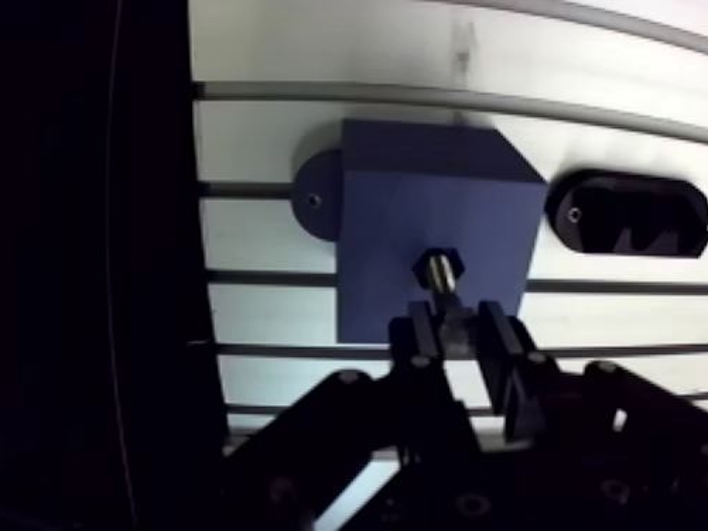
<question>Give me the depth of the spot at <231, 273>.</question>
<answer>Depth: 28.9 cm.</answer>
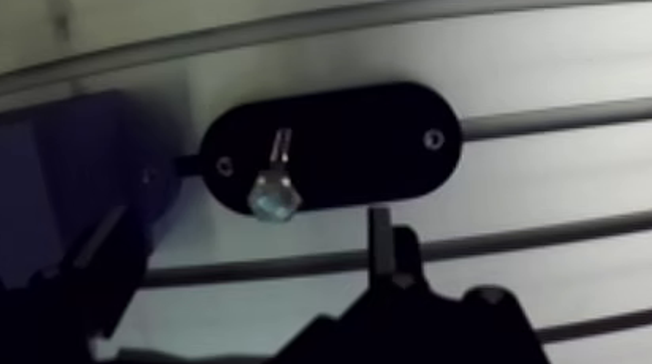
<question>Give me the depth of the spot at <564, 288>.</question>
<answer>Depth: 25.2 cm.</answer>
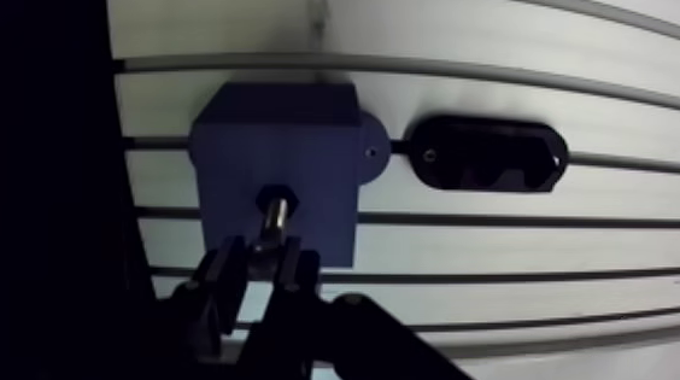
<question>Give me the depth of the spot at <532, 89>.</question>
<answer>Depth: 25.8 cm.</answer>
